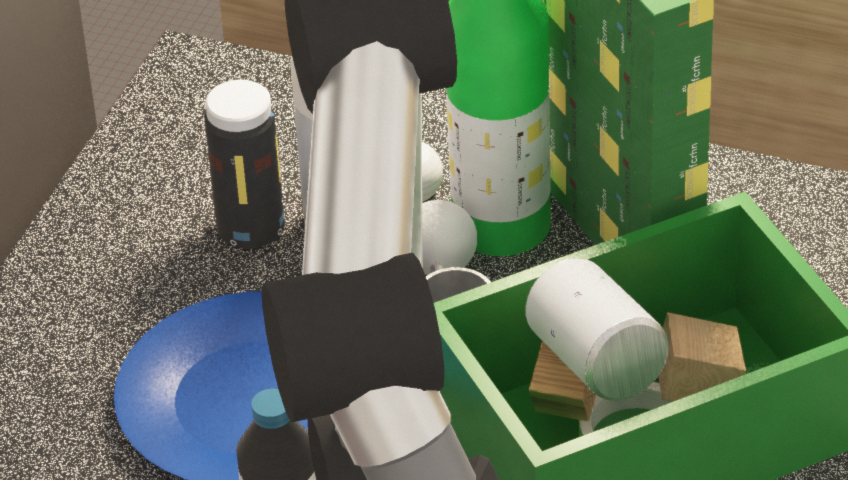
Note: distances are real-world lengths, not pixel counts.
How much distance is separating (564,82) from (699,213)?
0.181m

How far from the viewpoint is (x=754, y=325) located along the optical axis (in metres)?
2.555

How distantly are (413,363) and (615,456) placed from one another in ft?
1.977

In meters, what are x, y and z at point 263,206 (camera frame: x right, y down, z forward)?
(-0.140, -0.029, 2.628)

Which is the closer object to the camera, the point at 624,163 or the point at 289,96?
the point at 624,163

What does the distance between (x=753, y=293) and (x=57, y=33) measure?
2.531 feet

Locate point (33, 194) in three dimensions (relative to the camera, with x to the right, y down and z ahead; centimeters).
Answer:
(-38.0, -4.4, 293.2)

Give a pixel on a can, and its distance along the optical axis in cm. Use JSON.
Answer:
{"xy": [596, 329], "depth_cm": 233.6}

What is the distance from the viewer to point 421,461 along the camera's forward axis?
5.802 ft

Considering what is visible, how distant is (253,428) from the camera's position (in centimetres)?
229.9

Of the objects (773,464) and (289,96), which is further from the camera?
(289,96)

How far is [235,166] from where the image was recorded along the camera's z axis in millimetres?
2591

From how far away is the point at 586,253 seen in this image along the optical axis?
2464mm

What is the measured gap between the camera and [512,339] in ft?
8.129

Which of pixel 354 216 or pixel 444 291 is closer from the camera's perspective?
pixel 354 216

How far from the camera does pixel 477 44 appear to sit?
2.490 metres

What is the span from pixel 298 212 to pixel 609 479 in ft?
1.606

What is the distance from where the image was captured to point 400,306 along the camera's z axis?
5.723 ft
